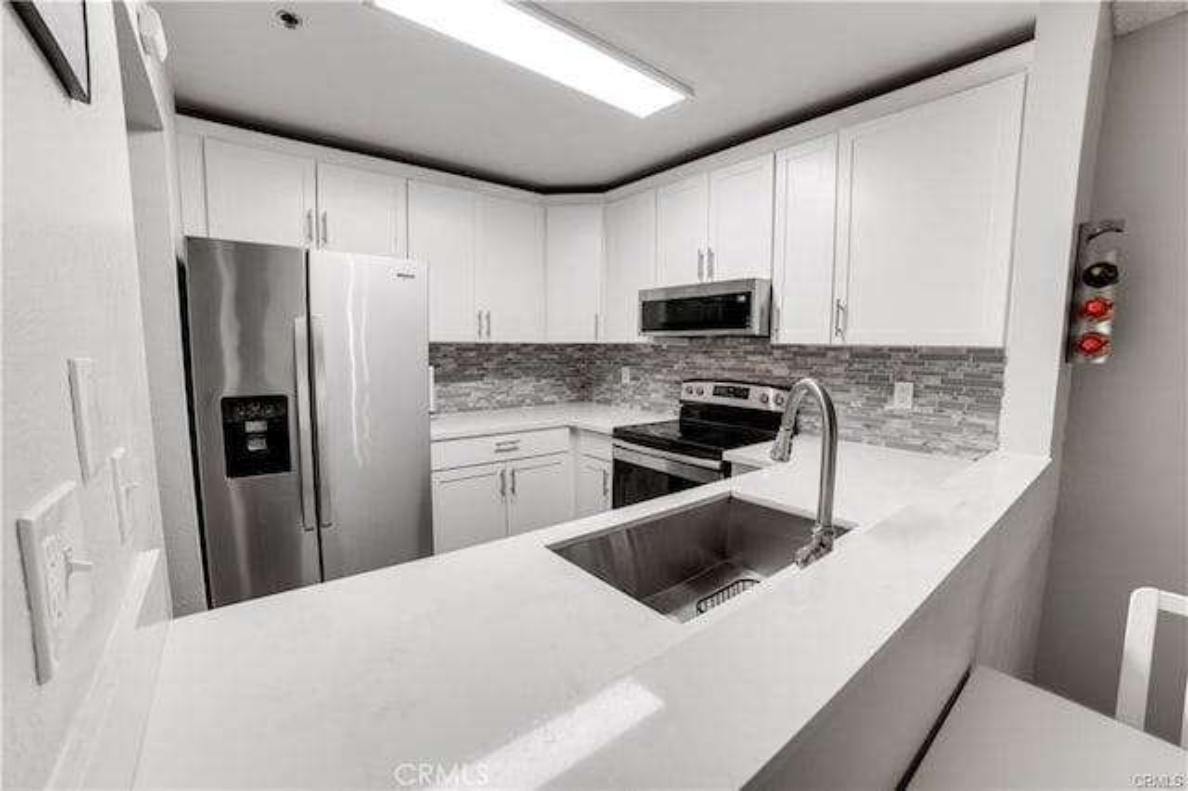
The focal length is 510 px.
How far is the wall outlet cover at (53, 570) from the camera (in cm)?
35.8
